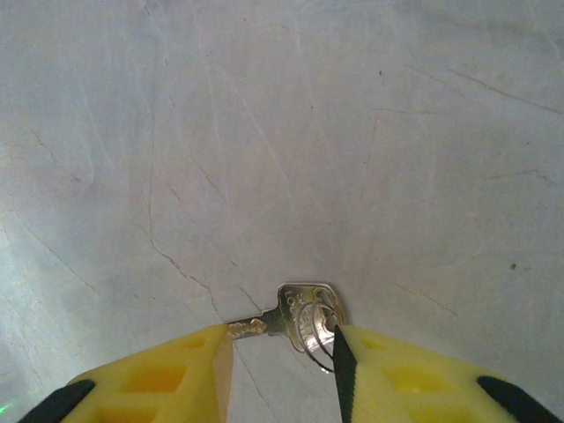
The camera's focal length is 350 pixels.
Prompt: From the camera's point of view, is the spot at [144, 322] or the table at pixel [264, 115] farther away?
a) the table at pixel [264, 115] b) the spot at [144, 322]
Response: b) the spot at [144, 322]

Prompt: From the camera's point of view, is the spot at [127, 18] or the key at pixel [304, 316] farther away?
a) the spot at [127, 18] b) the key at pixel [304, 316]
Response: a) the spot at [127, 18]

Prompt: How much distance separates the camera from the spot at [472, 279]?
a) 0.027 m b) 0.093 m c) 0.050 m
Response: b) 0.093 m

